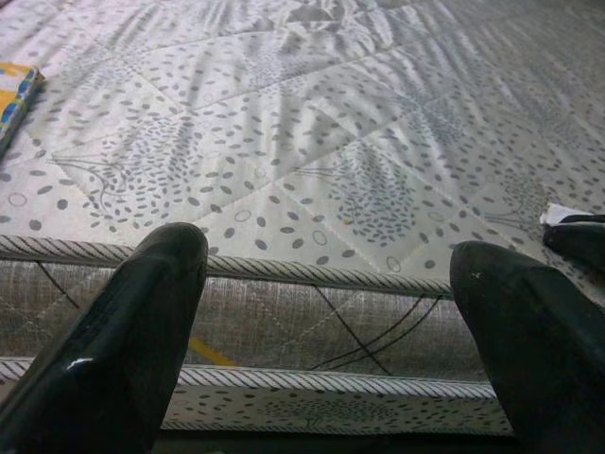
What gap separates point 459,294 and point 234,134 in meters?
0.233

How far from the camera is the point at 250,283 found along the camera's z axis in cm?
21.1

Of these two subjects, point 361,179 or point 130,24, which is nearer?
point 361,179

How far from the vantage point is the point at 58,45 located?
32.5 centimetres

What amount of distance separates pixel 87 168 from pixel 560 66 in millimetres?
632

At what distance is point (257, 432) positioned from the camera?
0.353 m

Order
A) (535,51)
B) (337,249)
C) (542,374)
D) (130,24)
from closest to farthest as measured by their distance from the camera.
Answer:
(542,374), (337,249), (130,24), (535,51)

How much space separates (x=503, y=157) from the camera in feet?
1.132

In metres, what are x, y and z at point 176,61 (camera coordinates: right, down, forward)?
(-0.119, -0.152, 0.346)

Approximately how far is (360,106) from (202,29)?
191mm

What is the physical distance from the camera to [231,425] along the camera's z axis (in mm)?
327

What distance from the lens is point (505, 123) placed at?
392mm

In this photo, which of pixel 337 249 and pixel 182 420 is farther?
pixel 182 420

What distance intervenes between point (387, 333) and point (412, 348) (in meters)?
0.021

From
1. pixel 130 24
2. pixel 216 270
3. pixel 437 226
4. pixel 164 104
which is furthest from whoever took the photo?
pixel 130 24

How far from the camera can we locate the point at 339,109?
1.127 feet

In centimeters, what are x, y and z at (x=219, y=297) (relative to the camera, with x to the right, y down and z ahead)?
(-4.7, 3.8, 20.8)

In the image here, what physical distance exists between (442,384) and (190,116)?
263 mm

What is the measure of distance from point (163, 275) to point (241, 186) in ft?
0.615

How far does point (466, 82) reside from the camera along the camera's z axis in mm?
441

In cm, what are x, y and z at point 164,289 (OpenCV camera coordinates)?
(-2.6, 1.2, 7.1)

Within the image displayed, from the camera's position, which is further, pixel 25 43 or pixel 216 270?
pixel 25 43

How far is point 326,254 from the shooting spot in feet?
0.762
